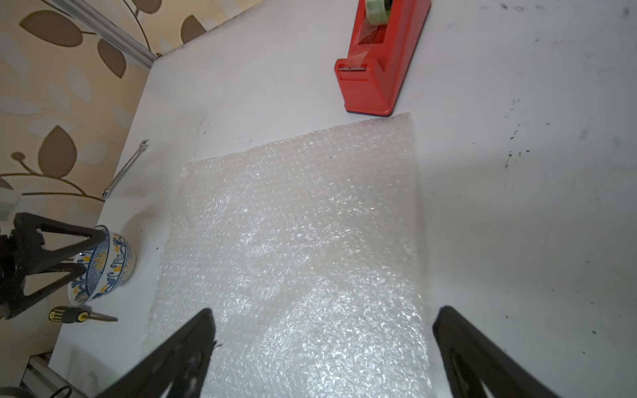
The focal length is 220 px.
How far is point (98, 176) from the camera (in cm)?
59.0
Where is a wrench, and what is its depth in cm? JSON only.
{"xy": [126, 168], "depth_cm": 52.1}
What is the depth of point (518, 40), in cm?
22.5
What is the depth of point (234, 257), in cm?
30.1
